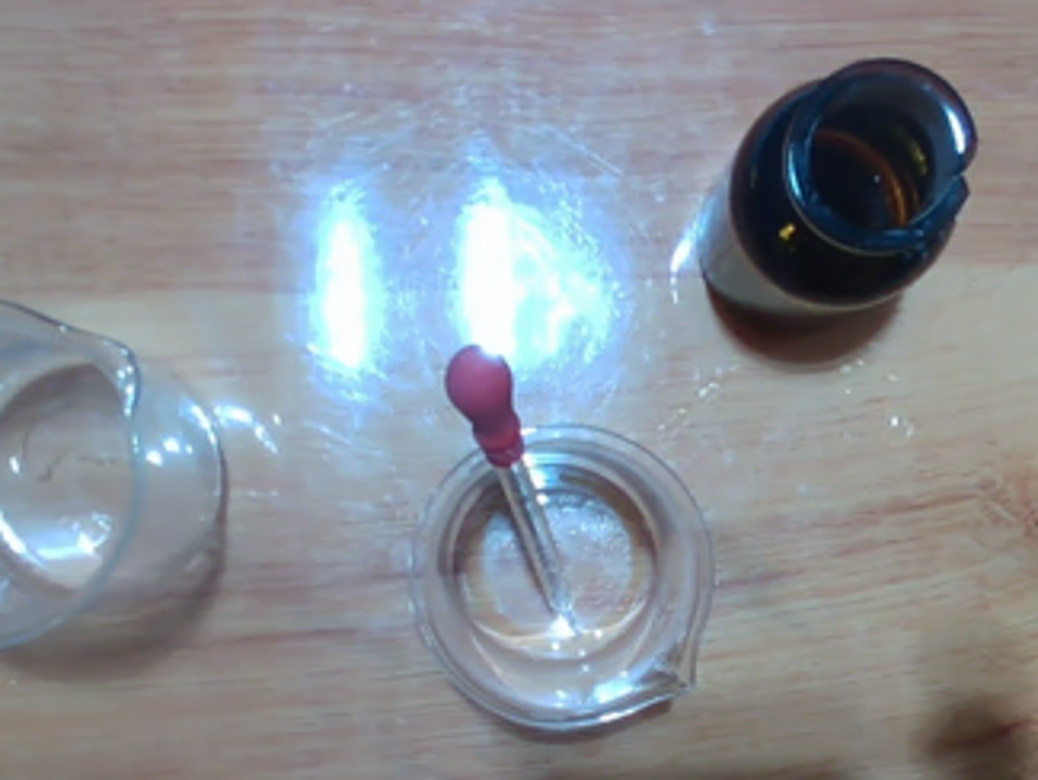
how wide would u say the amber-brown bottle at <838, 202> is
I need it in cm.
5.3 cm.
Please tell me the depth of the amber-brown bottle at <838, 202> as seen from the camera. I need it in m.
0.327 m.
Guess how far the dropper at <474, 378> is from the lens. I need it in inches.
11.8 in.
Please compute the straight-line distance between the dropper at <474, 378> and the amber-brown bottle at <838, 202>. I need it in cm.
9.6 cm.
